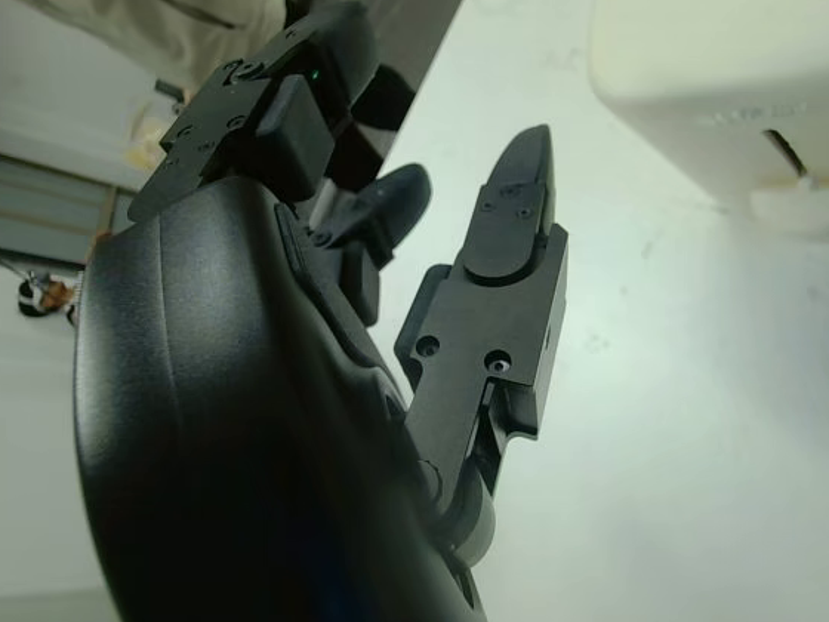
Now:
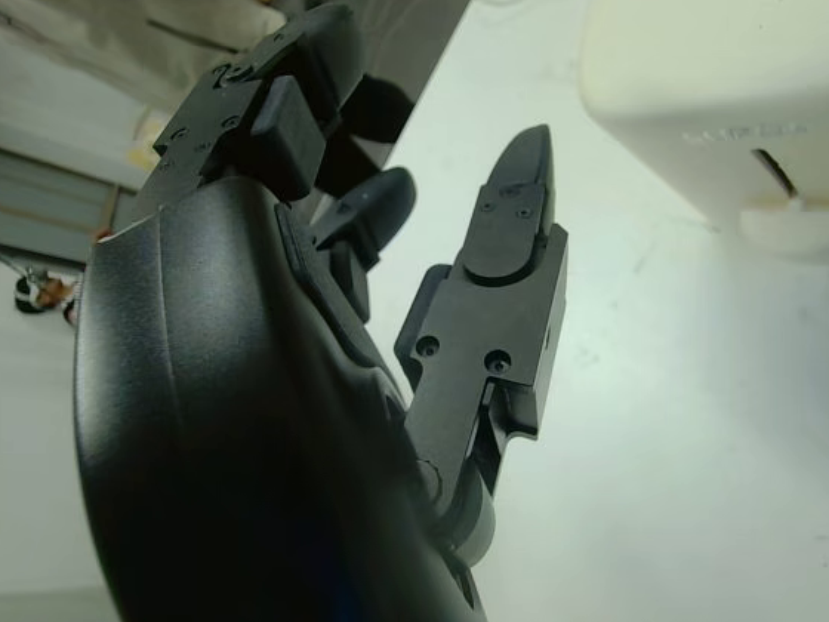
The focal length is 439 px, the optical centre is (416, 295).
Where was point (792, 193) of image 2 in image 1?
[802, 172]
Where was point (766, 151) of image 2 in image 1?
[777, 132]
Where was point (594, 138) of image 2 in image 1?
[598, 124]
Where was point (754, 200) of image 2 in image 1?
[763, 181]
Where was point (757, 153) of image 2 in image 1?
[768, 133]
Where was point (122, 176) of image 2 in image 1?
[120, 178]
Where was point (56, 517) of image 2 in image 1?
[69, 517]
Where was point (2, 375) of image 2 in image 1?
[9, 379]
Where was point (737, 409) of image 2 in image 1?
[749, 389]
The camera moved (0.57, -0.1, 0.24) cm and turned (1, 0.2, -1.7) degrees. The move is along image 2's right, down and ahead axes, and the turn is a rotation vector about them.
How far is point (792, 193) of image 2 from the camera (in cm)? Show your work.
Same point in image 1: (802, 172)
Lens distortion: small
With the camera's turn undone = (802, 172) rotated by (-1, -0.2, 1.7) degrees = (801, 192)
Parallax in x = 801 − 792 = 9 px, too small to triangulate
Depth ≈ 15.9 cm
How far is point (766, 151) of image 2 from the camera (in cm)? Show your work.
Same point in image 1: (777, 132)
Lens distortion: small
With the camera's turn undone = (777, 132) rotated by (-1, -0.2, 1.7) degrees = (777, 152)
Parallax in x = 777 − 766 = 11 px
Pixels from centre = 777 − 416 = 361 px
Depth = (focal length × move right − pixels from centre × move ahead) ÷ parallax = (439 × 0.57 − 361 × 0.24) ÷ 11 = (250.23 − 86.64) ÷ 11 = 163.59 ÷ 11 = 14.9 cm
